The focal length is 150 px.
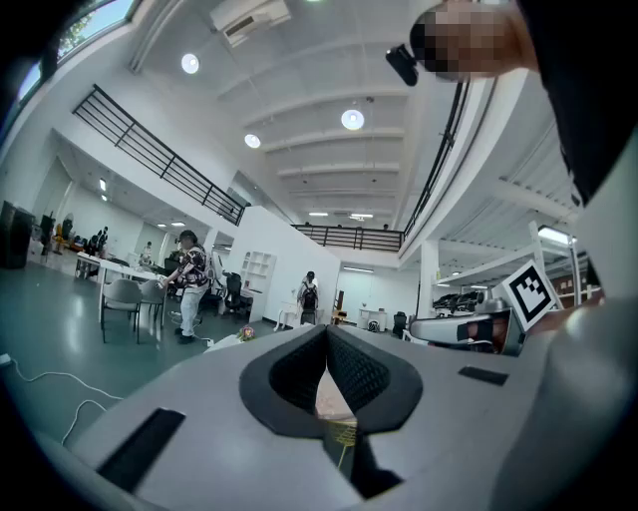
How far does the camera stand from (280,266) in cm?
406.4

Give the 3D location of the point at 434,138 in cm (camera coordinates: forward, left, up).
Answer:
(262.9, -278.4, 284.9)

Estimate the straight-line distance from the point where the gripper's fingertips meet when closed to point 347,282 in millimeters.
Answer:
5566

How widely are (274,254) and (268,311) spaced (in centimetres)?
162.7

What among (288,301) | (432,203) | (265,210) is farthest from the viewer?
(265,210)

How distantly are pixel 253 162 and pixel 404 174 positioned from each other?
5.526 metres

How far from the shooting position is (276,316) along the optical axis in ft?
12.341

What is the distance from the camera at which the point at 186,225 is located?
13.055 feet

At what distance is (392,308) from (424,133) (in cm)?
539.2

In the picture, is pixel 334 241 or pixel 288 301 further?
pixel 334 241

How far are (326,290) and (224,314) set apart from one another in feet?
8.859

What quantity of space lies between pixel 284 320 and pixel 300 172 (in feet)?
18.148

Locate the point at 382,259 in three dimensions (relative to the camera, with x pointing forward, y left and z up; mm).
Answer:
(4880, -2073, -211)

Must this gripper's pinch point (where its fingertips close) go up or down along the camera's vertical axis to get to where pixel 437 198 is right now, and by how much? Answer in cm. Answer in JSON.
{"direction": "up", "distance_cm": 84.7}

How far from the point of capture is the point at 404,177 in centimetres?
444.5

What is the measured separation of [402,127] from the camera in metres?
3.461

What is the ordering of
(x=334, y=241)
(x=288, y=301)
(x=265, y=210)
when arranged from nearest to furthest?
1. (x=288, y=301)
2. (x=265, y=210)
3. (x=334, y=241)

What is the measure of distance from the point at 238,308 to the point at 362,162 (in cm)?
620.8

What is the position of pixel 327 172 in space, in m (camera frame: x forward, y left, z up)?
(5.625, -0.259, 3.289)

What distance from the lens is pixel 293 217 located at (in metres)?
7.920

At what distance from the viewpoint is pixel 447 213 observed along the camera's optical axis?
1599 millimetres

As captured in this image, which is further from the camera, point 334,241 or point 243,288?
point 334,241

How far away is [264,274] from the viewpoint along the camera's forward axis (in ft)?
13.239

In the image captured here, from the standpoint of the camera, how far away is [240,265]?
435.9 centimetres

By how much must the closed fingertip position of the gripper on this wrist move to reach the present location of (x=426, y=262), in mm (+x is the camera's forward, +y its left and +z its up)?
(2187, -1810, -107)

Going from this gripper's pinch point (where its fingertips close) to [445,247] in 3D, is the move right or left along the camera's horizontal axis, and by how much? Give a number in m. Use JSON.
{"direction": "right", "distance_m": 2.489}
